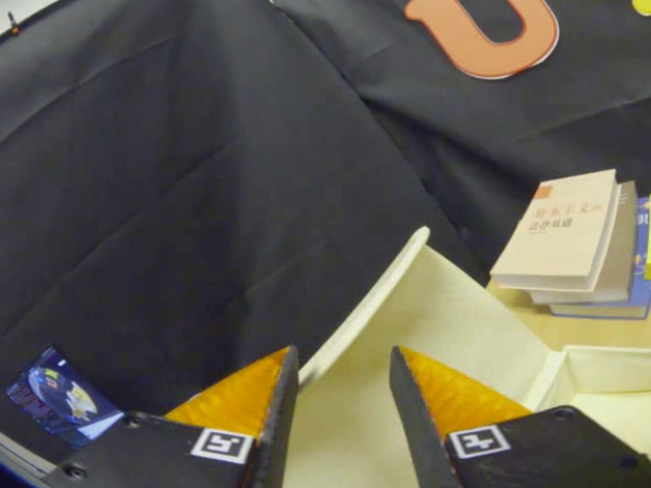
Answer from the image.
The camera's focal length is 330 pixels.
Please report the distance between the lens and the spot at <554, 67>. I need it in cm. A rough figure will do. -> About 49cm.
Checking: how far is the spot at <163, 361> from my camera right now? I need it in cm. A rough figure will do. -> About 75cm.
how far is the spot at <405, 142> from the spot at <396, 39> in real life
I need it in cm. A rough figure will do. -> About 34cm.
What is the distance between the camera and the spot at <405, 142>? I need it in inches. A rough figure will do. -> About 35in.
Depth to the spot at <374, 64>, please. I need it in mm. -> About 789mm.
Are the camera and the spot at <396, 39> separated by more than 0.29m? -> Yes.
